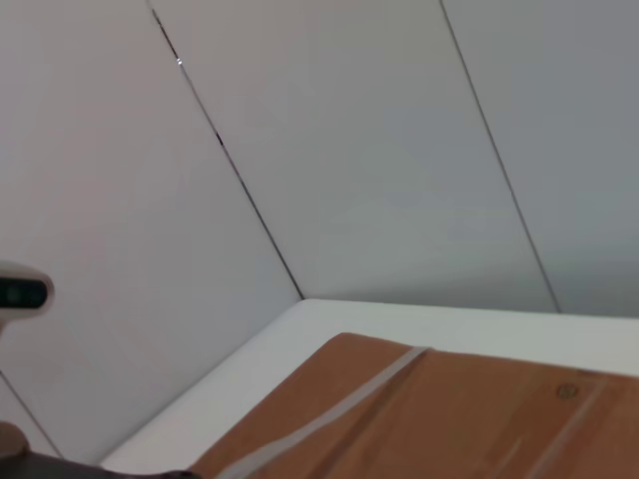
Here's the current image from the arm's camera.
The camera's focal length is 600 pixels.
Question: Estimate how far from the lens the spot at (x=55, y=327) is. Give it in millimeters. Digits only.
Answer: 699

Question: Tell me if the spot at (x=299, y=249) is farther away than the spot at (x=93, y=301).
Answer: yes

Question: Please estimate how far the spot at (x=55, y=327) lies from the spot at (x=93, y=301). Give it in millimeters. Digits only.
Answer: 50

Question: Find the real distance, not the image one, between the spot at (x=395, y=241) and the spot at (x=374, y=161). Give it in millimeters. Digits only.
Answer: 113

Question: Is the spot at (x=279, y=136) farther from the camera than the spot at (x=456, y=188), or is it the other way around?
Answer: spot at (x=279, y=136)

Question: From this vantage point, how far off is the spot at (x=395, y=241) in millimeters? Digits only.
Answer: 778

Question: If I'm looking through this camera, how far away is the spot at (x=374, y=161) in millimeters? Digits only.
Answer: 731

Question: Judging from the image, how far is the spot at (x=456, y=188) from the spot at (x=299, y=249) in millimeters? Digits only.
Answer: 276

